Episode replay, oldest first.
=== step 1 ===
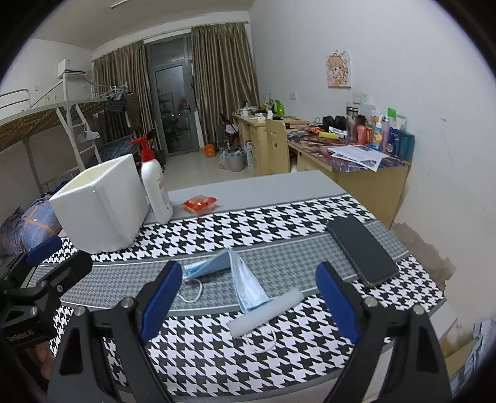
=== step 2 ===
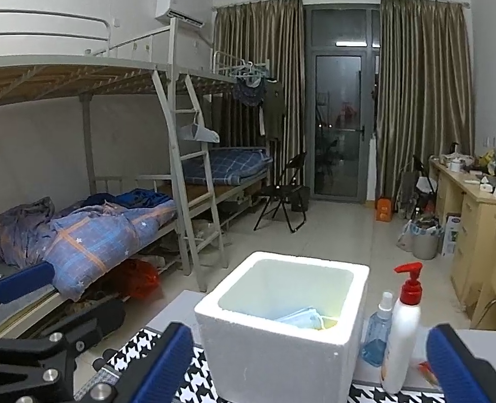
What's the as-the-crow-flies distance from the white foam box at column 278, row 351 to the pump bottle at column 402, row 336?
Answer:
0.159 m
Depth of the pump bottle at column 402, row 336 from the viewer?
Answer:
0.319 m
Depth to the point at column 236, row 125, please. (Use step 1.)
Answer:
3.005 m
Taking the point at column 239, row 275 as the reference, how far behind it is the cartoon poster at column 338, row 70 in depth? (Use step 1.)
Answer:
0.775 m
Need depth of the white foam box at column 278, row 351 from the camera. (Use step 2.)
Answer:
0.296 m
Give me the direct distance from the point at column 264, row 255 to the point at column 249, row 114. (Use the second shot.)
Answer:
3.725 m
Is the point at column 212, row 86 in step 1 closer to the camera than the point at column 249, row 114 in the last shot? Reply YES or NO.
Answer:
YES
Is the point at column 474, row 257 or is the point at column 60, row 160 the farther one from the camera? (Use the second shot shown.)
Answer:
The point at column 60, row 160
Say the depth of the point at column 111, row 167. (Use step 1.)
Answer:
0.307 m
